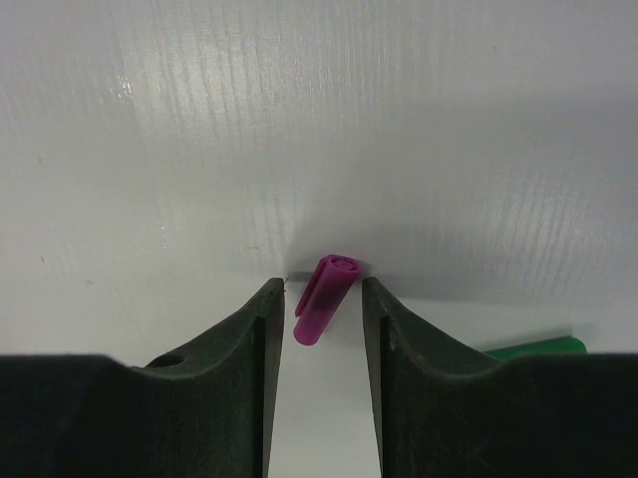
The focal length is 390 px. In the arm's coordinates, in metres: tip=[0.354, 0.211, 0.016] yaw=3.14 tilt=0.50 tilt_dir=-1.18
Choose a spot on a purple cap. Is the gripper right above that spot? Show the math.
Purple cap: pixel (335, 274)
Where the gripper would land: (322, 285)
Gap right in the picture ~ 0.006 m
Gap up in the picture ~ 0.007 m
Picture right, in the arm's axes = (cos(yaw), sin(yaw)) = (cos(3.14), sin(3.14)) = (-1.000, 0.002)
Picture up, in the arm's axes = (-sin(yaw), cos(yaw)) = (-0.002, -1.000)
Move = gap right * picture right + gap up * picture up = 0.006 * (-1.000, 0.002) + 0.007 * (-0.002, -1.000) = (-0.006, -0.007) m
Goal = tip + move = (0.354, 0.211) + (-0.006, -0.007) = (0.348, 0.204) m
Length of the move = sqrt((-0.006)**2 + (-0.007)**2) = 0.009 m
Lined up (within 0.02 m)? 0.009 < 0.02, so yes
